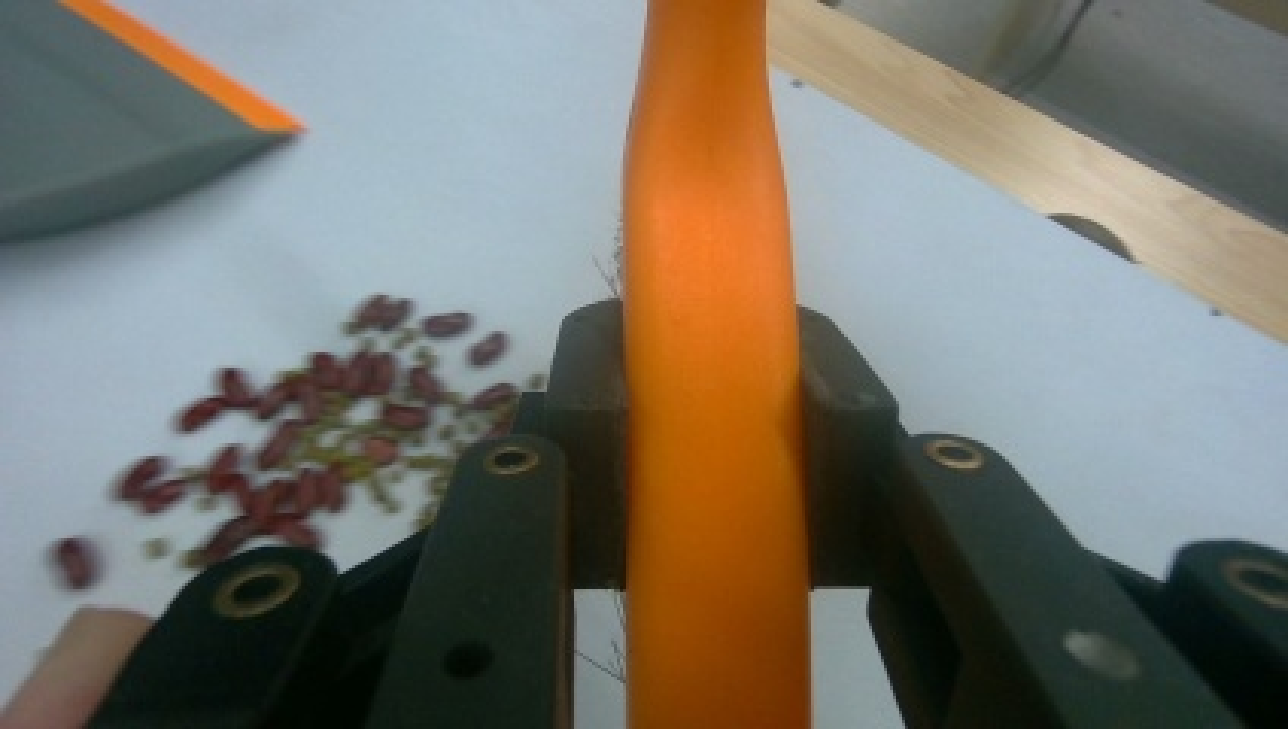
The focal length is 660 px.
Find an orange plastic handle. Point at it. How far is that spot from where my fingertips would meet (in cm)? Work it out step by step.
Where the fingertips would meet: pixel (695, 402), depth: about 11.2 cm
Orange plastic handle: pixel (718, 545), depth: about 7.4 cm
Forward = object depth - fingertip depth = 7.4 - 11.2 = -3.8 cm
Right of the fingertips: about 0.0 cm
Down from the fingertips: about 1.4 cm
Distance = sqrt(forward^2 + right^2 + down^2) = sqrt((-3.8)^2 + 0.0^2 + 1.4^2) = 4.0 cm
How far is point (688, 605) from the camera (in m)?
0.073
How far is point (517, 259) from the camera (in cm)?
24.9
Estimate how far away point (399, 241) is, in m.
0.248
